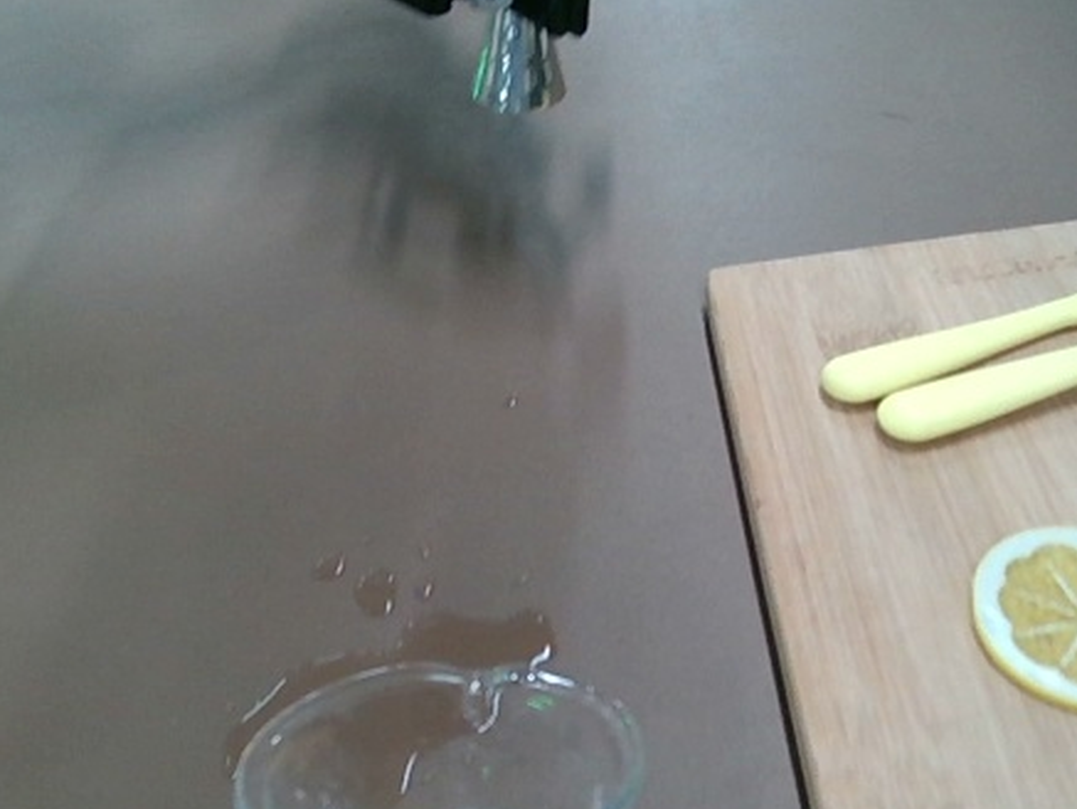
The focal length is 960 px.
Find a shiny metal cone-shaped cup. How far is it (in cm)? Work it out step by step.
Pixel: (518, 57)
Endpoints: (484, 54), (562, 78)
Apparent span = sqrt((562 - 484)^2 + (78 - 54)^2) = 82 px
True span ≈ 3.7 cm
Depth = focal length * true span / apparent span = 960 * 3.7 / 82 = 43.3 cm
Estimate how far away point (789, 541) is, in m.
0.29
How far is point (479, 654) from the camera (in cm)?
30.4
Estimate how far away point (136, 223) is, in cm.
50.6
